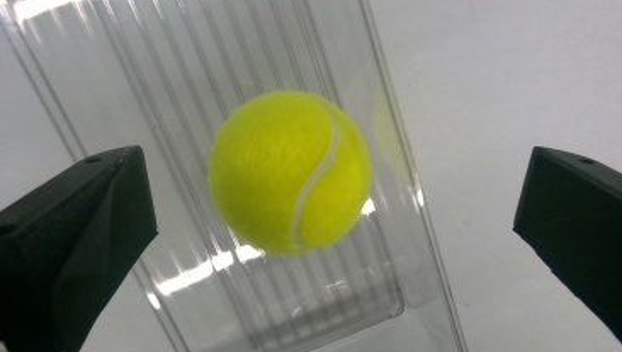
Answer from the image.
**Any bin in view? Answer yes or no.**
Yes

**Along the viewing direction, how far away is point (245,339)? In centimetres, please.**
21.0

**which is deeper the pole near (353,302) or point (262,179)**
No pole in this image

